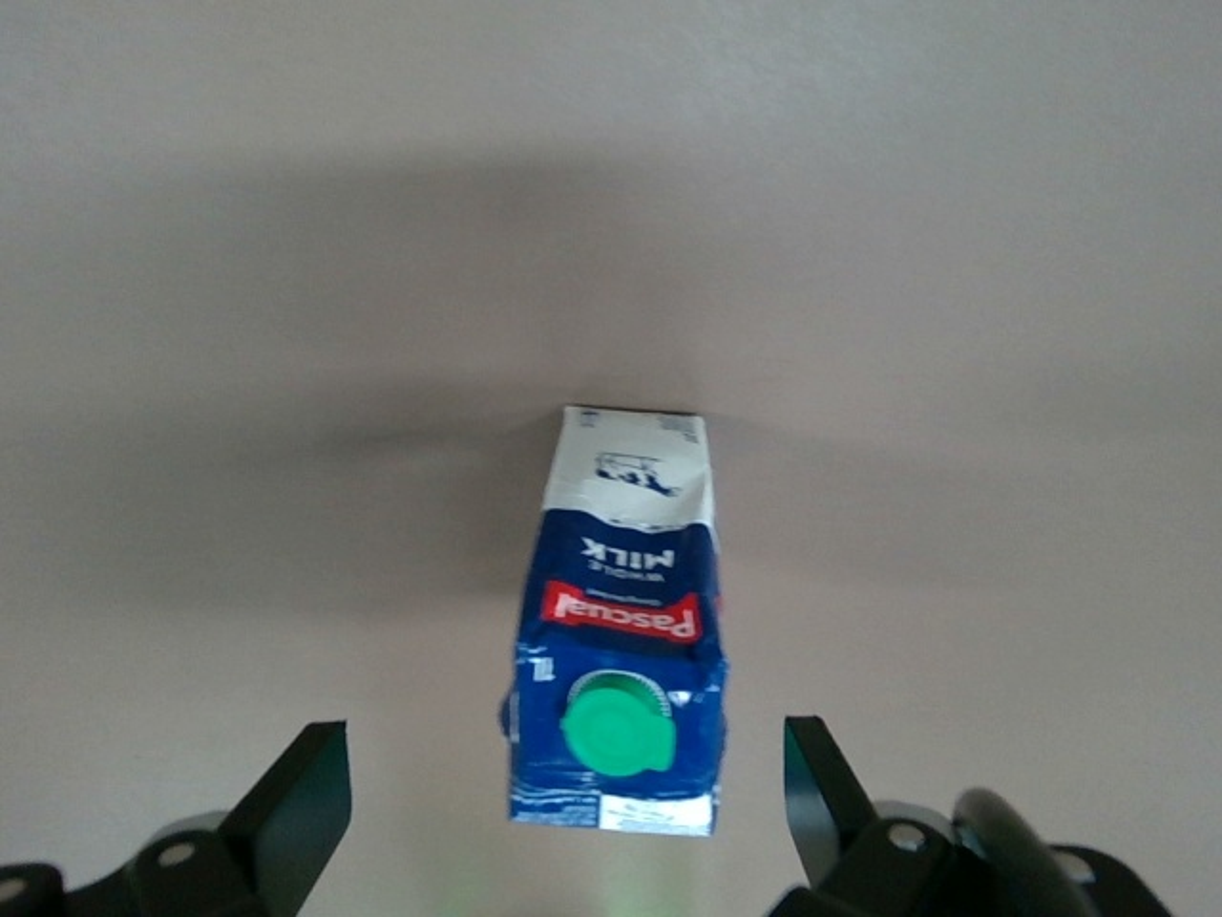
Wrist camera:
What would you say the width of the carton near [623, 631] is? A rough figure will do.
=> about 3 inches
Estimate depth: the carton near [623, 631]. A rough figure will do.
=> about 10 inches
